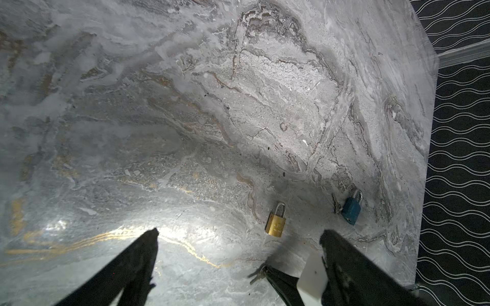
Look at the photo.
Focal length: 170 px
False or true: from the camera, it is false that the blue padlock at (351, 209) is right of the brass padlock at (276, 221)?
false
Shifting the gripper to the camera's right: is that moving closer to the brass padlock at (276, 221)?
yes
